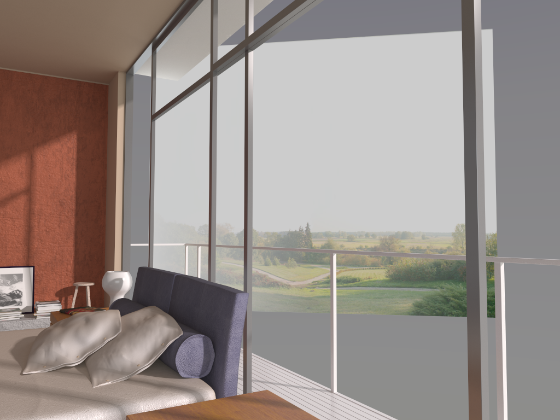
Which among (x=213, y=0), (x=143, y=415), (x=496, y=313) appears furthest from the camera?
(x=213, y=0)

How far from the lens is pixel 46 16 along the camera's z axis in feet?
14.3

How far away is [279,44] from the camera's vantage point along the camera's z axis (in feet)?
75.6

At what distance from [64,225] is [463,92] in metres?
5.50

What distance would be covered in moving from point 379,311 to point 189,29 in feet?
62.0

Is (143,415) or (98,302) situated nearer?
(143,415)

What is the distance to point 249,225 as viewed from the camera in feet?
9.99

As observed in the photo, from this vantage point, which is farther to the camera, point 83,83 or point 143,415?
point 83,83

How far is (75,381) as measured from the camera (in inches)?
80.3

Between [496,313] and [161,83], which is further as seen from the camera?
[161,83]

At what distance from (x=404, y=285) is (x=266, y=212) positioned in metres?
7.08

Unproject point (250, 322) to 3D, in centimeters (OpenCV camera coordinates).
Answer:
(-18, 70, 302)

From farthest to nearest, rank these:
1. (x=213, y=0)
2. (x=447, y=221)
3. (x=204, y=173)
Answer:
(x=204, y=173) → (x=447, y=221) → (x=213, y=0)

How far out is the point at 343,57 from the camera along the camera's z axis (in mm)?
22515

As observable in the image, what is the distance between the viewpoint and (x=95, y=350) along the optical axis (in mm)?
2281

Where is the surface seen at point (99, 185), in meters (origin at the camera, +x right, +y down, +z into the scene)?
(-2.31, -0.31, 6.22)

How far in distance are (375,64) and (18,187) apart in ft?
63.1

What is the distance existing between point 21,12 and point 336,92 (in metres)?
19.2

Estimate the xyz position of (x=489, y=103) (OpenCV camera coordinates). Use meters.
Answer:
(9.25, -4.71, 21.38)

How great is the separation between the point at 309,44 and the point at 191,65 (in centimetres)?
1837

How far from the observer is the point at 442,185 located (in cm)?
2151

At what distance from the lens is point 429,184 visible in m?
21.6

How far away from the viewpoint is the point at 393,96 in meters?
22.1
